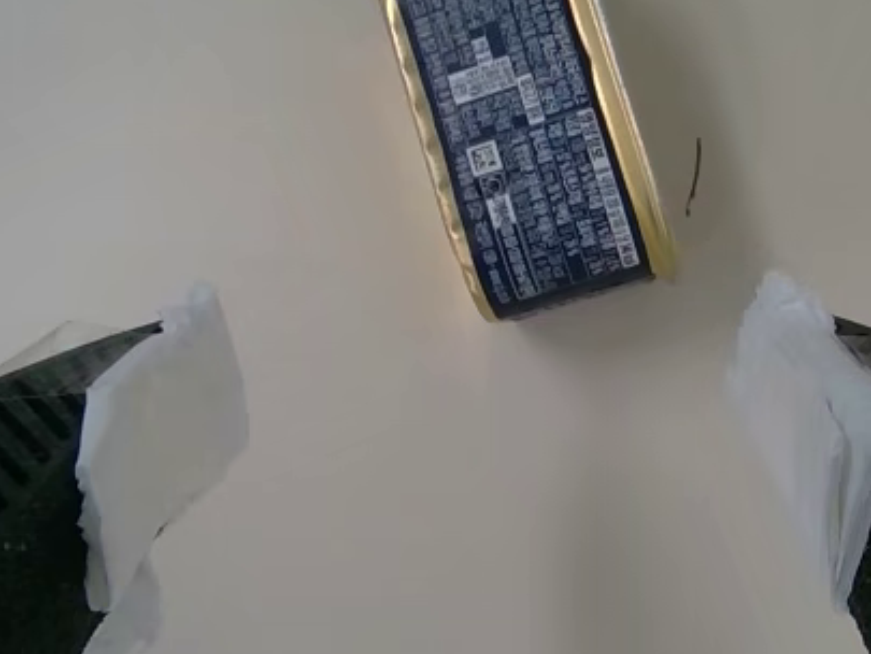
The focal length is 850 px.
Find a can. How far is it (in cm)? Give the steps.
Location: (534, 151)
Endpoints: (420, 140), (620, 80)
Apparent size = sqrt((620 - 420)^2 + (140 - 80)^2) = 209 px
Real size ≈ 4.9 cm
Depth = focal length * real size / apparent size = 850 * 4.9 / 209 = 19.9 cm
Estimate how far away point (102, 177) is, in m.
0.26
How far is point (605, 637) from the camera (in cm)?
25.1
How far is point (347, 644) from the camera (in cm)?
25.6
